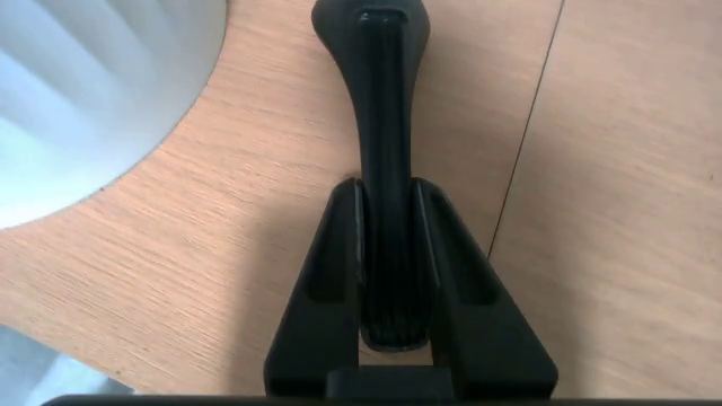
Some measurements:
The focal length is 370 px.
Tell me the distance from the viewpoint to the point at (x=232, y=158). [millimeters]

about 154 millimeters

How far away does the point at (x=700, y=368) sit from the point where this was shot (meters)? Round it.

about 0.13 meters

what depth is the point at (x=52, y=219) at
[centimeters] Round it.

about 15 centimeters

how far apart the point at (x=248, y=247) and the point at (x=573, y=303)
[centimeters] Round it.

about 12 centimeters

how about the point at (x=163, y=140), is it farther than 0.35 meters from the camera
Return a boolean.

false

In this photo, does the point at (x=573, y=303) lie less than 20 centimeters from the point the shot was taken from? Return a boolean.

true

